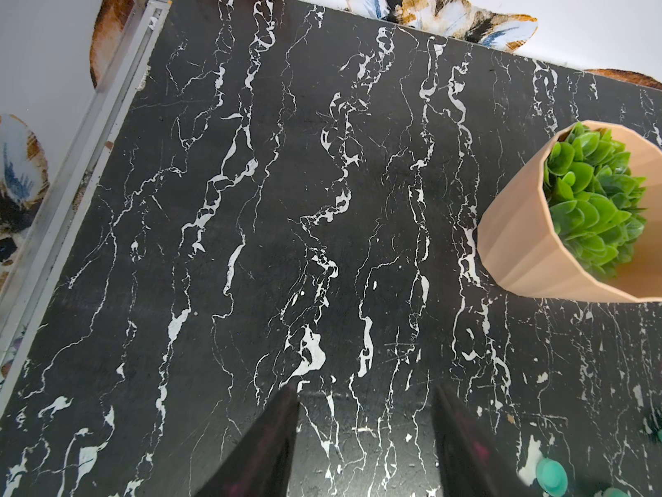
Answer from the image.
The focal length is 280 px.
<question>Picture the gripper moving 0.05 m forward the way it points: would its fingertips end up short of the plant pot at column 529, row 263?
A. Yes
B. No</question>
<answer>A</answer>
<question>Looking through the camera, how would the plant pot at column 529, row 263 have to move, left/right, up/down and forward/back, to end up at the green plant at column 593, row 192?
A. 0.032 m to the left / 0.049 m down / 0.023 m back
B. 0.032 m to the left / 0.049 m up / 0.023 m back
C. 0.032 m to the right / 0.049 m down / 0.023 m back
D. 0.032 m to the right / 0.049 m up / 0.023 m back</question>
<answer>D</answer>
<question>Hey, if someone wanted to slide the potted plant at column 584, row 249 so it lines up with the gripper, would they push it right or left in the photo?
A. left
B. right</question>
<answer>A</answer>
